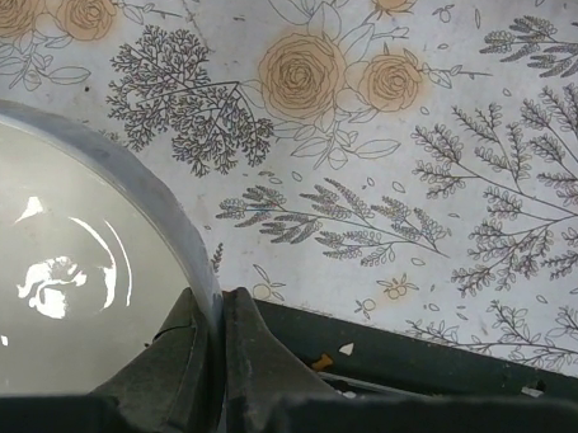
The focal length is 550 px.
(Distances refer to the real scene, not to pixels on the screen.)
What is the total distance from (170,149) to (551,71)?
178mm

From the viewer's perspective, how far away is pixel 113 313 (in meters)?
0.15

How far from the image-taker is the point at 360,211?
267mm

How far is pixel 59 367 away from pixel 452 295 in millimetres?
187

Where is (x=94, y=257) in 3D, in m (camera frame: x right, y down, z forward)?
(-0.056, 0.012, 0.151)

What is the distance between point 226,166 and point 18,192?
130 mm

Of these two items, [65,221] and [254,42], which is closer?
[65,221]

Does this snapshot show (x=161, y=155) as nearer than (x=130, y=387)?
No

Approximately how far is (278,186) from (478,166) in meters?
0.09

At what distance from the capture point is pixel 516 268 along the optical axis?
0.27 metres

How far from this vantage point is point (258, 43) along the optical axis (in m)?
0.26

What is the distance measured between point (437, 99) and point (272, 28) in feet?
0.27

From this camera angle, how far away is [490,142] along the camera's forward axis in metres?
0.27

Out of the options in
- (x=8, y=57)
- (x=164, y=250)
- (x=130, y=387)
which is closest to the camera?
(x=130, y=387)

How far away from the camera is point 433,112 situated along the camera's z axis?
265mm

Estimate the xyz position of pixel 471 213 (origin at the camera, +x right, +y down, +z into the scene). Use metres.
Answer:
(0.084, -0.001, 0.269)

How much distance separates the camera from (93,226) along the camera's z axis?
148mm

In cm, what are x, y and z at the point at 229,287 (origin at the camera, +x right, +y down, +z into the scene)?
(-3.0, 3.5, 26.7)

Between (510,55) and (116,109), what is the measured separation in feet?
0.60

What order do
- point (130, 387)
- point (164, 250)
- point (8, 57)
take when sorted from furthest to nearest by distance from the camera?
1. point (8, 57)
2. point (164, 250)
3. point (130, 387)

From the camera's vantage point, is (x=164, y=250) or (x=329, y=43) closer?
(x=164, y=250)

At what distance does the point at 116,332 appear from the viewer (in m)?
0.15

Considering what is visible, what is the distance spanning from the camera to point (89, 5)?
0.25 metres
